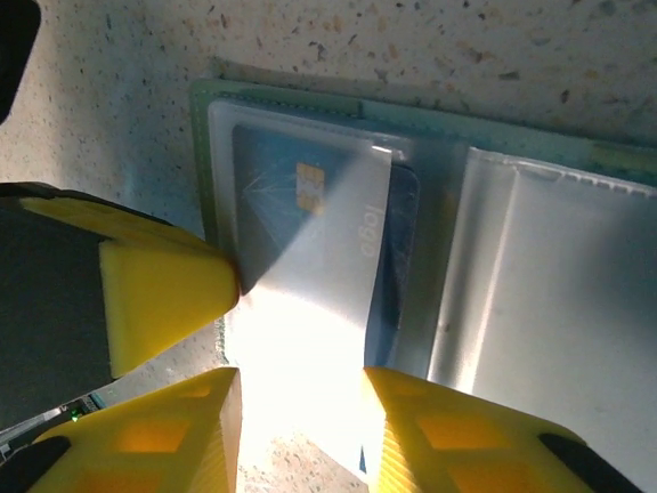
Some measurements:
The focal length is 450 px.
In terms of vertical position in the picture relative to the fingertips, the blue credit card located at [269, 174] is further up.
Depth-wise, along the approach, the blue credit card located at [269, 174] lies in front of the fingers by 1.5 in.
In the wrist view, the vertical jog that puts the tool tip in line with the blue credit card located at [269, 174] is 1.3 in up.
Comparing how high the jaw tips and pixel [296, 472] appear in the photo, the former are higher.
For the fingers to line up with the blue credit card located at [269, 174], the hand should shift 0.3 in left.
